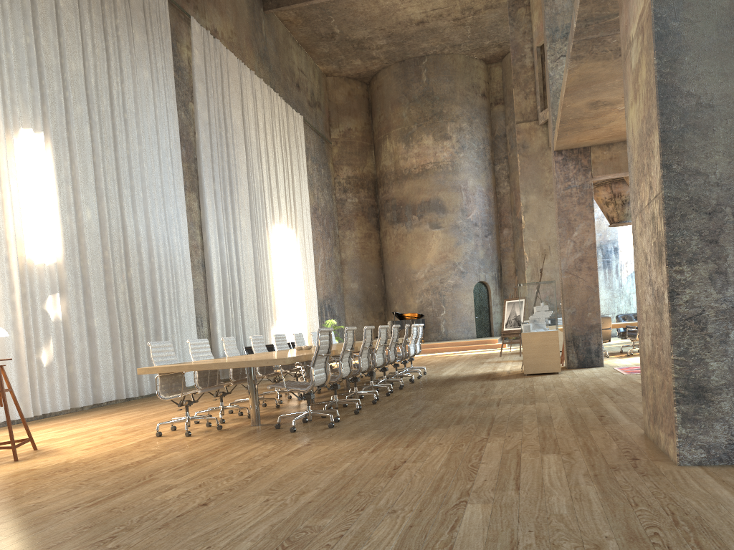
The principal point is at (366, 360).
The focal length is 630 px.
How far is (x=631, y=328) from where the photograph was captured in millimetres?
13033

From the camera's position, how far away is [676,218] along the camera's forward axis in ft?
12.1

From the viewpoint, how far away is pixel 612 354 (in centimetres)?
1411

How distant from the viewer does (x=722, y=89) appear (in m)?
3.58

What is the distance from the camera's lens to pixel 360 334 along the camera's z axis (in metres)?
26.6

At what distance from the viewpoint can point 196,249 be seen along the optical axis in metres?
14.7

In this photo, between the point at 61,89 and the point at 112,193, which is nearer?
the point at 61,89

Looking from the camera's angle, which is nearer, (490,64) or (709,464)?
(709,464)

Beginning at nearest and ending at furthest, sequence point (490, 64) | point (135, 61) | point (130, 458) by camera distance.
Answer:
1. point (130, 458)
2. point (135, 61)
3. point (490, 64)

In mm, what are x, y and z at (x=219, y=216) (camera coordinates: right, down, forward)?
(-3629, -3538, 15521)

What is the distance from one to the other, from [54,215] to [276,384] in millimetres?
6027

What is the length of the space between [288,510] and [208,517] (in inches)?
17.4

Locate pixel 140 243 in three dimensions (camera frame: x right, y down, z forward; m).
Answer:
(-4.39, -2.25, 12.19)

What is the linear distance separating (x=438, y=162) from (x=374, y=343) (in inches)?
676

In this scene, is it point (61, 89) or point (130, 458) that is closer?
point (130, 458)

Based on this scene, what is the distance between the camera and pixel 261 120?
1855cm

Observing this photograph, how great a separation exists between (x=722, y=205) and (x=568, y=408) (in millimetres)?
3150

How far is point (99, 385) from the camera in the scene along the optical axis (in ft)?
35.2

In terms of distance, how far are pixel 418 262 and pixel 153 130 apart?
1399 centimetres

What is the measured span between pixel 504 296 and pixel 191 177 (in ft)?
50.6

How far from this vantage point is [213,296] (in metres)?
15.0

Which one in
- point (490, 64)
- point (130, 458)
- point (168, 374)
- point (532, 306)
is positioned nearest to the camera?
point (130, 458)

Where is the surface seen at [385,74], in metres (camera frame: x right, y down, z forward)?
(0.77, -11.60, 25.52)
